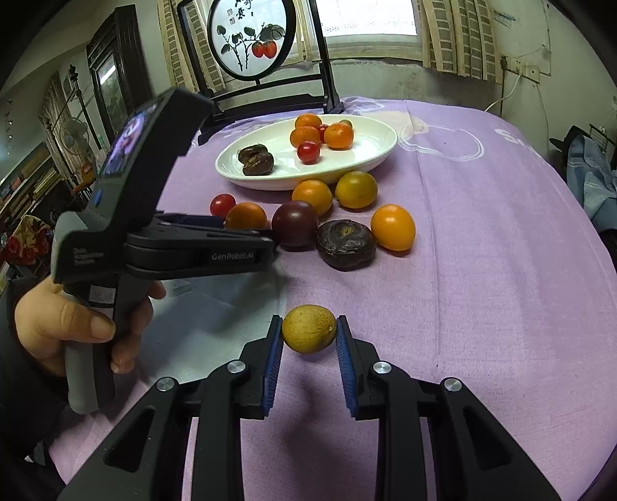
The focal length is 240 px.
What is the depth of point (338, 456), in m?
0.094
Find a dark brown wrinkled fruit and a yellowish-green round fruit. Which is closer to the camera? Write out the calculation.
Dark brown wrinkled fruit: at (346, 244), depth ~ 17.0 cm
Yellowish-green round fruit: at (309, 327), depth ~ 10.5 cm
Compare the depths: 10.5 < 17.0
Closer to the camera: yellowish-green round fruit
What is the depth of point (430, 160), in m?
0.261
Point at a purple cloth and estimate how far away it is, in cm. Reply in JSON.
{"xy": [500, 298], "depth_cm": 13.0}
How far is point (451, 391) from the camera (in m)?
0.058
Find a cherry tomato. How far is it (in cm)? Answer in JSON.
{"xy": [223, 202], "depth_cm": 24.2}
